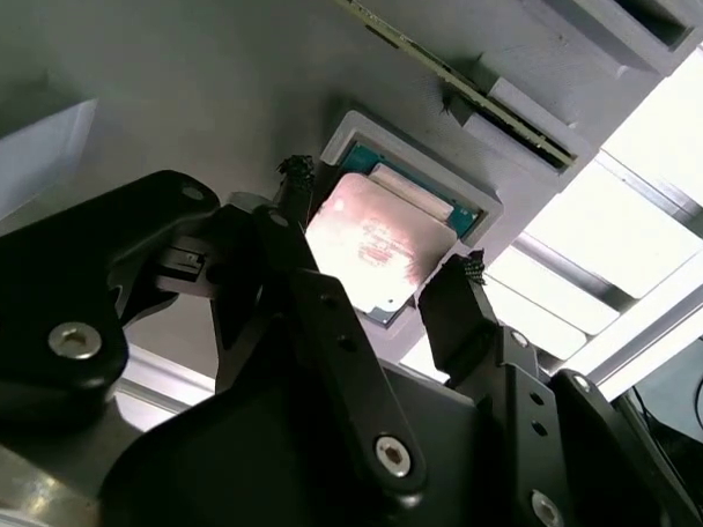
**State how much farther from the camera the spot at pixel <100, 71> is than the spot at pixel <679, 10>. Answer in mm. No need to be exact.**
~30mm.

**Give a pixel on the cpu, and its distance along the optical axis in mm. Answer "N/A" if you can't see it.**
<374, 242>, 146mm

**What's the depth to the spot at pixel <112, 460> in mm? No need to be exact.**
~59mm.

